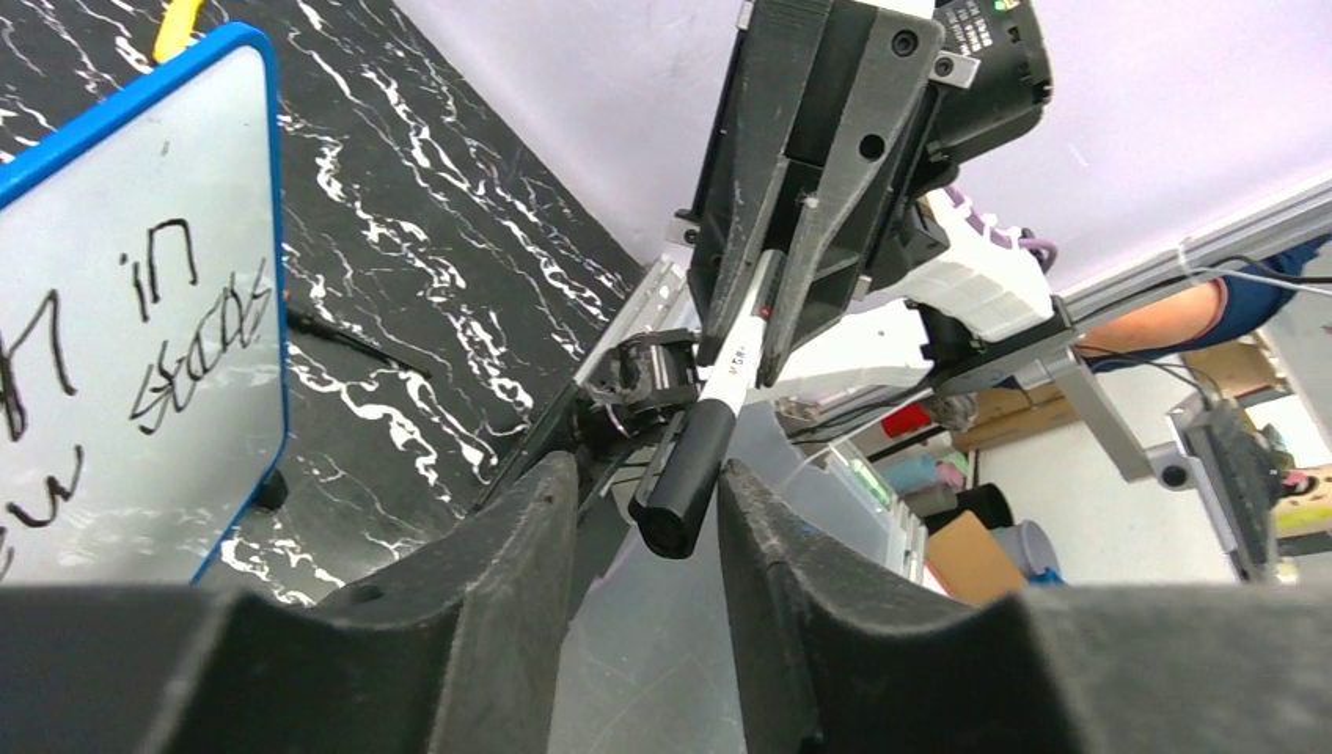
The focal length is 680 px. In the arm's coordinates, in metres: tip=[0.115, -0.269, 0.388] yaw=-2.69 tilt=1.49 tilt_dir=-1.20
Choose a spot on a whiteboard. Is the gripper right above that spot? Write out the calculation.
Whiteboard: at (140, 231)
Where the gripper would land: (642, 464)
Gap right in the image ≈ -0.106 m
Gap up in the image ≈ 0.086 m
Image right, in the arm's axes = (cos(yaw), sin(yaw)) = (cos(-2.69), sin(-2.69)) = (-0.900, -0.436)
Image up, in the arm's axes = (-sin(yaw), cos(yaw)) = (0.436, -0.900)
Move = gap right × image right + gap up × image up = -0.106 × (-0.900, -0.436) + 0.086 × (0.436, -0.900) = (0.133, -0.031) m
Target = tip + move = (0.115, -0.269) + (0.133, -0.031) = (0.248, -0.300) m
Distance to move = √(0.133² + (-0.031)²) = 0.137 m
Lined up (within 0.02 m)? 0.137 ≥ 0.02, so no
